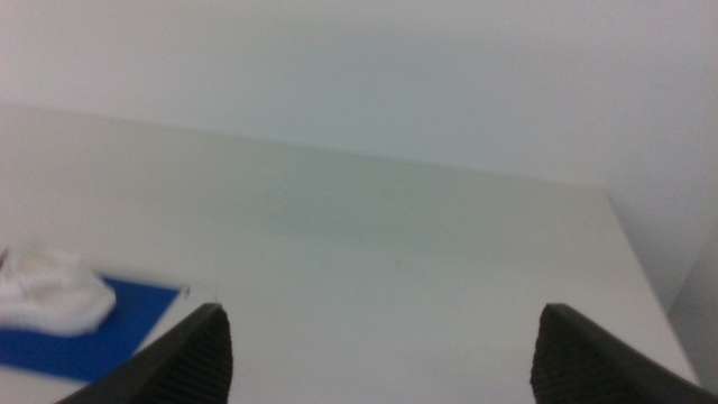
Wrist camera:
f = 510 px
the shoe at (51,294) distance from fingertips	33 cm
